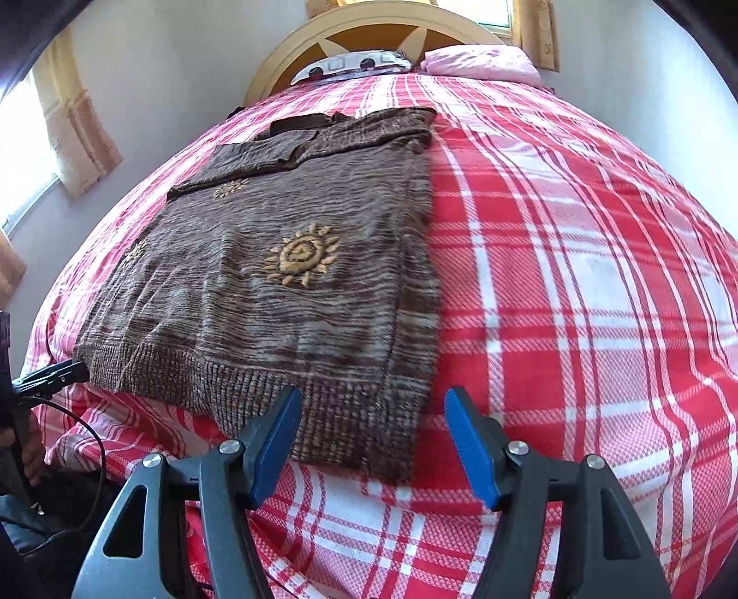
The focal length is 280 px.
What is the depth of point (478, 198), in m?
0.194
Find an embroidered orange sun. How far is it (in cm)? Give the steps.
Location: (303, 256)
Edge pixels: (270, 280), (333, 235)
Apparent span = √((333 - 270)² + (280 - 235)²) = 77 px
Real span ≈ 5.1 cm
Distance from the camera = focal length · real span / apparent span = 280 · 5.1 / 77 = 18.5 cm
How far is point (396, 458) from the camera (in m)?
0.118
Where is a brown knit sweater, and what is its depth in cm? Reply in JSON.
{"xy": [282, 265], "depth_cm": 18.1}
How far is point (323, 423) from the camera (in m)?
0.127
